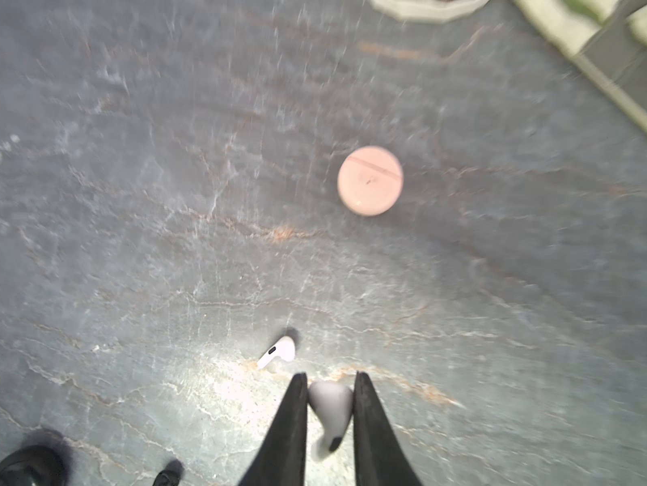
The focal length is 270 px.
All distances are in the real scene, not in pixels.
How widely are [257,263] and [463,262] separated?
16.5cm

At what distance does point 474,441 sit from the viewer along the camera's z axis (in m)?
0.20

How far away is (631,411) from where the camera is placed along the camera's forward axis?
0.655 feet

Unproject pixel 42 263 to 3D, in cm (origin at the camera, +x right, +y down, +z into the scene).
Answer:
(-23.8, 1.6, 23.6)

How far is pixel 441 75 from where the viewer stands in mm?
226

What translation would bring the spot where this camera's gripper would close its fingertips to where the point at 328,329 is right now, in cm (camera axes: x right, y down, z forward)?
(0.3, 1.6, 12.1)

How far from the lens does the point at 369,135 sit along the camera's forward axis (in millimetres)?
227

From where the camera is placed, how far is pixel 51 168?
9.53 inches

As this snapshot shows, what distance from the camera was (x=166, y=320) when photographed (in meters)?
0.23

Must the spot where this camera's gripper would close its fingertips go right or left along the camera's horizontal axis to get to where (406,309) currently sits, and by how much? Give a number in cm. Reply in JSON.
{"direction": "right", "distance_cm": 6.4}

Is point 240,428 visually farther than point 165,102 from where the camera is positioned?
No

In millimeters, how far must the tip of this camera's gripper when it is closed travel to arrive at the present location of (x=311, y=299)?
124

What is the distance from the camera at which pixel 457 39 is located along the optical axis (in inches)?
8.95

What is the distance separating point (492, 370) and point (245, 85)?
297 mm

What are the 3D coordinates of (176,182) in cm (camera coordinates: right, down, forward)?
(-12.6, -4.9, 23.4)

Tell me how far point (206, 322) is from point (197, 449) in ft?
0.29

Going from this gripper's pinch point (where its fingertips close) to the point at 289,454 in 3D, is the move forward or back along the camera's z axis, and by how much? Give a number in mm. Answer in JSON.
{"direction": "back", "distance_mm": 31}

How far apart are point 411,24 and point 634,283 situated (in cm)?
26.5

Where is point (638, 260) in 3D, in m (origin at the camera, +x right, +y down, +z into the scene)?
(0.245, 0.013, 0.206)

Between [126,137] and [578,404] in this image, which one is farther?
[126,137]

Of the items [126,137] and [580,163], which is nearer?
[580,163]

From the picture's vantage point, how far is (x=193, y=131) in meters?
0.24

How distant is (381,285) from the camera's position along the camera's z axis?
217 mm

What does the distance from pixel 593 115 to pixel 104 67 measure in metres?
0.42

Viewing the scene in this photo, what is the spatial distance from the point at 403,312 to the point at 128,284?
22.5cm
